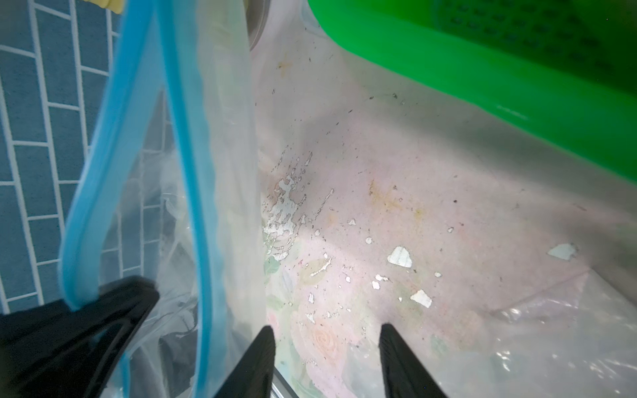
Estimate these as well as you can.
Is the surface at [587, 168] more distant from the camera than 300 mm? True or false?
False
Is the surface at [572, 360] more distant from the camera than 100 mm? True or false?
True
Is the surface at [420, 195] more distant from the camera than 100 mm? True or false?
True
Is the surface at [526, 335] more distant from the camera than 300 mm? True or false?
False
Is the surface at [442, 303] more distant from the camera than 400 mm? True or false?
False
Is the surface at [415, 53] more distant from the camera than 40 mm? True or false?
True
